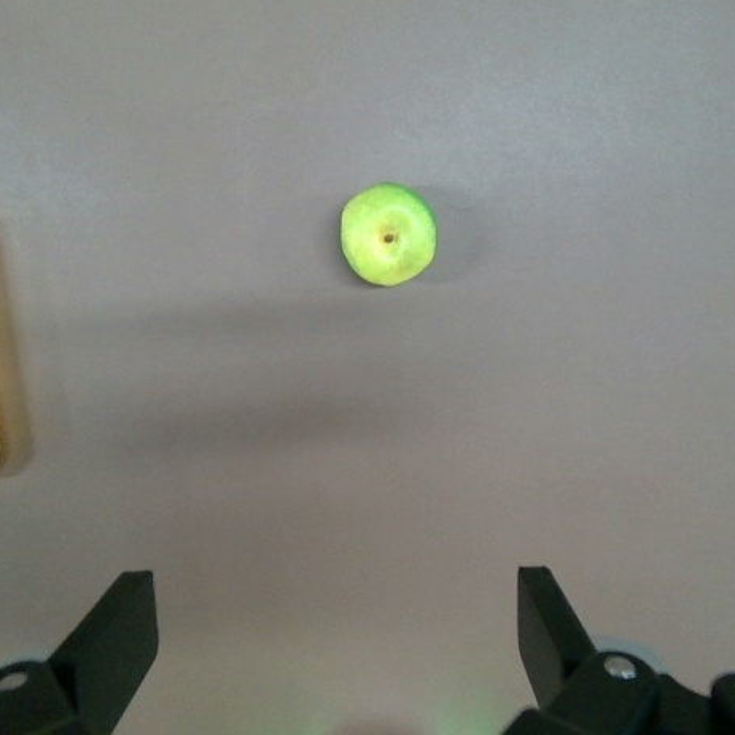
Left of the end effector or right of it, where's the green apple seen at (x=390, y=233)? Confirmed: right.
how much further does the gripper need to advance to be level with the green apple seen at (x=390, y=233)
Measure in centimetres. About 31.4 cm along the axis.
